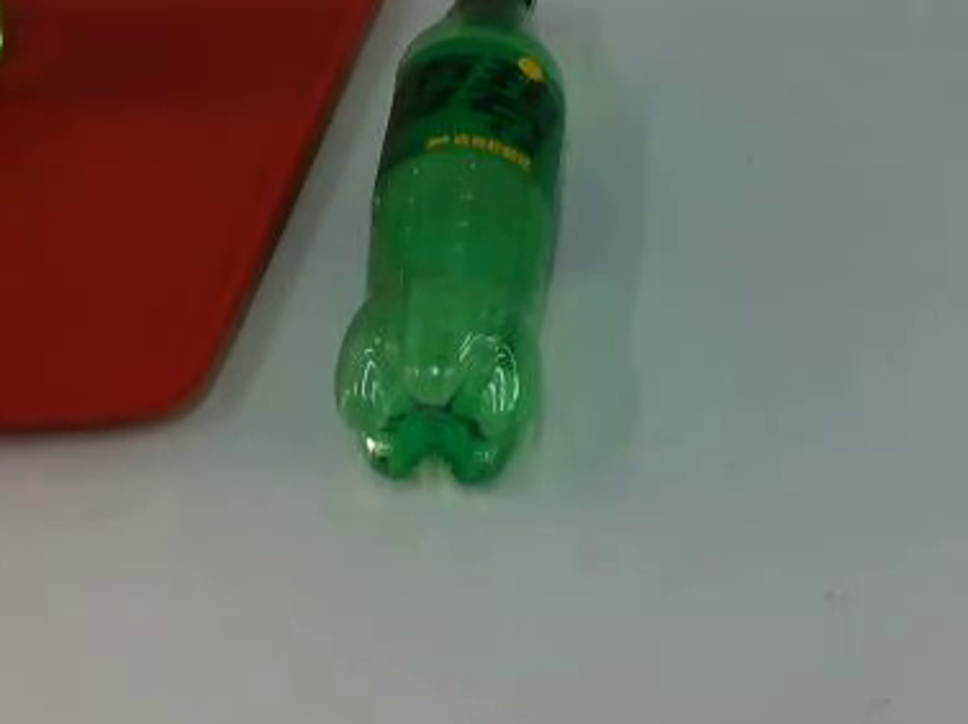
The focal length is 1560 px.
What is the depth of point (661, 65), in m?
0.626
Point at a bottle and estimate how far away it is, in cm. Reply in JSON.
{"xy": [440, 358], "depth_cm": 46.2}
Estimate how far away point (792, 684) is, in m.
0.442
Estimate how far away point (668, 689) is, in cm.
44.2
